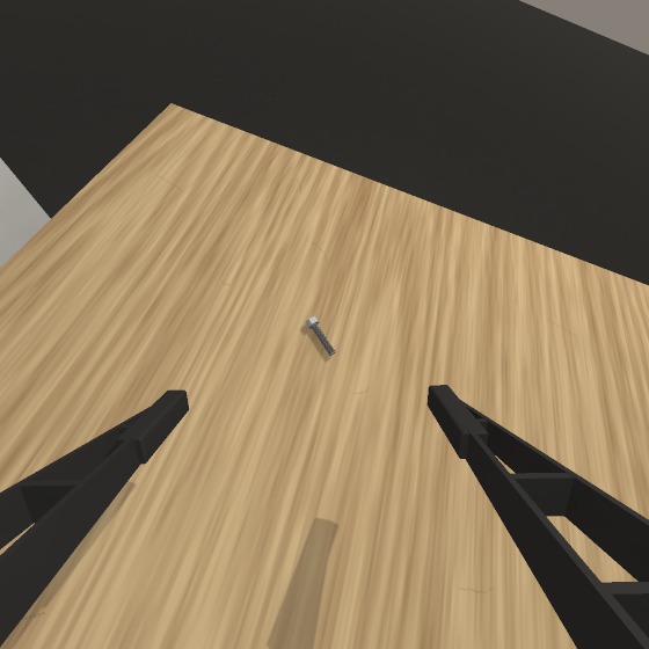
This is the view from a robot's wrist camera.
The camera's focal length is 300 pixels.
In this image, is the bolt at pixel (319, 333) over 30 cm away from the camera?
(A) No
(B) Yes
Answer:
A
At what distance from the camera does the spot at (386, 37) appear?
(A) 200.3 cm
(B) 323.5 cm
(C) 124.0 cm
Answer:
A
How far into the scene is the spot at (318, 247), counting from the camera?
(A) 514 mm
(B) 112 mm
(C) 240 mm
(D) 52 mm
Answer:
C
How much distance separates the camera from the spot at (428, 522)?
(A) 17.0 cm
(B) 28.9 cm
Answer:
A
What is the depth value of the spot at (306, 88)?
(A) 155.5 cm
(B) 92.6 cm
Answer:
A
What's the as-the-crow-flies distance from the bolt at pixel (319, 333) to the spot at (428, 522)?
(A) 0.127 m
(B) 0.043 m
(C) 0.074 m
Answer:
A
